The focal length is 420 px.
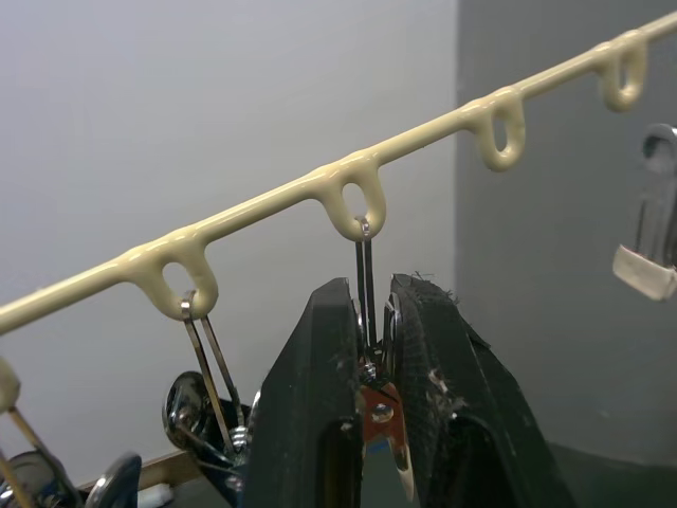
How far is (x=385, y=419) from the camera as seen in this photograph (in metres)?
0.09

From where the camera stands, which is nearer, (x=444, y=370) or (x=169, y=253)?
(x=444, y=370)

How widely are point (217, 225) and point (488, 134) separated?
3.04 inches

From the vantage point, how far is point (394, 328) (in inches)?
3.48

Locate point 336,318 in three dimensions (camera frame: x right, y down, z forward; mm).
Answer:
(0, 13, 80)

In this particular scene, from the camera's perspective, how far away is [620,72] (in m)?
0.12

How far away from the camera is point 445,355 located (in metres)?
0.07

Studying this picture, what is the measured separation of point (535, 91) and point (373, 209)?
5.9 cm

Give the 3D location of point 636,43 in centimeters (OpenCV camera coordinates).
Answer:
(8.9, -6.1, 12.0)

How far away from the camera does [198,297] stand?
106mm

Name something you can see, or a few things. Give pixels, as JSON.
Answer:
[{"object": "cream clip hanger", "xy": [267, 202]}, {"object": "small metal clip", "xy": [367, 318]}]

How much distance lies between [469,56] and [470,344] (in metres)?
0.83

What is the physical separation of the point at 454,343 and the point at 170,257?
0.07 metres

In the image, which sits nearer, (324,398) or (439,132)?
(324,398)

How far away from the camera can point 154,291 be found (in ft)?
0.33

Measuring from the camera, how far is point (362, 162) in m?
0.11

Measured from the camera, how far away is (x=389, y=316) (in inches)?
3.71
